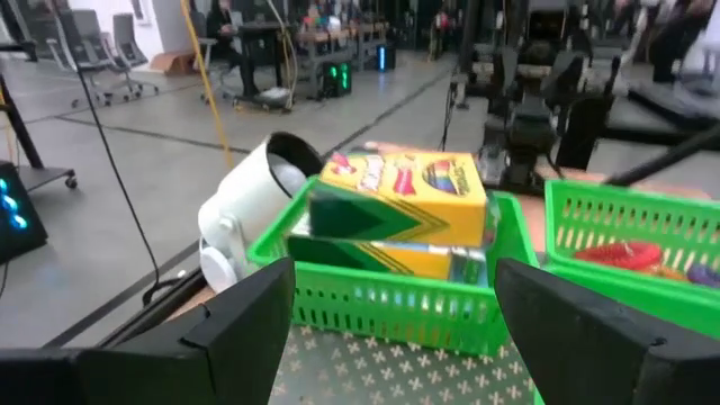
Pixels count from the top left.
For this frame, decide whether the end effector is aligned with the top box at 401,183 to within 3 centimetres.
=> yes
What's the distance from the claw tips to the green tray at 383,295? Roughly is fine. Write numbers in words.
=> eight centimetres
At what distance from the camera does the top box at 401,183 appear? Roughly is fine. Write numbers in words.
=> twenty-one centimetres
